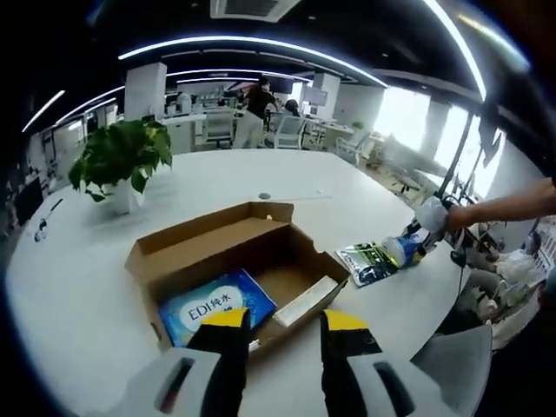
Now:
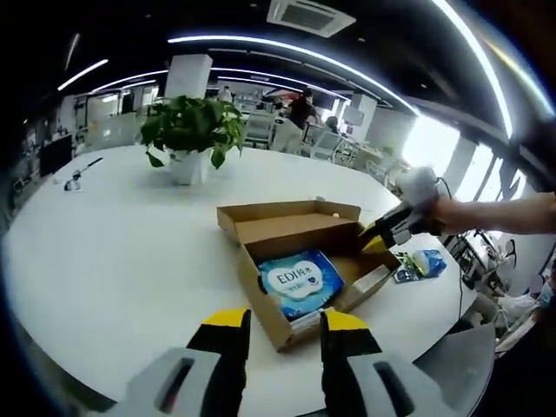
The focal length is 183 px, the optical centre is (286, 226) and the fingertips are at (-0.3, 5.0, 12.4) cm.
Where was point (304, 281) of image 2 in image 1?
[219, 314]
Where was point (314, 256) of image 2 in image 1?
[236, 278]
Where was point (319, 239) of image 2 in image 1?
[243, 254]
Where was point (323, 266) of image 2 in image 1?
[247, 288]
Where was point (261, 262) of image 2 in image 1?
[175, 296]
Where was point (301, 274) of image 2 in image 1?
[216, 306]
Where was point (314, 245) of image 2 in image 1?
[236, 264]
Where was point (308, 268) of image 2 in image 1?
[226, 296]
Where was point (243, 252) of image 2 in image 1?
[145, 293]
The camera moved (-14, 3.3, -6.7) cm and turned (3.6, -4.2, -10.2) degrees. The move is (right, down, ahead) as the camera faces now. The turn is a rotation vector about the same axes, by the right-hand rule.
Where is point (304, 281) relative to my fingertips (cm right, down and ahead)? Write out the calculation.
In image 1: (219, 314)
Lens distortion: too large to triangulate
Depth by eye: about 31.0 cm
Right of the camera: about 3.2 cm
Down from the camera: about 9.7 cm
Offset = (right, down, depth) - fingertips = (3.2, 9.7, 31.0) - (-0.3, 5.0, 12.4) = (3.5, 4.7, 18.6) cm
Would closing now pinch that exact spot? no
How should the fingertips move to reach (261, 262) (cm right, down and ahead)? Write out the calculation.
In image 1: (175, 296)
Lens distortion: too large to triangulate
Depth by eye: about 31.5 cm
Right of the camera: about -4.3 cm
Down from the camera: about 6.4 cm
Offset = (right, down, depth) - fingertips = (-4.3, 6.4, 31.5) - (-0.3, 5.0, 12.4) = (-4.0, 1.4, 19.1) cm
Would closing now pinch that exact spot? no
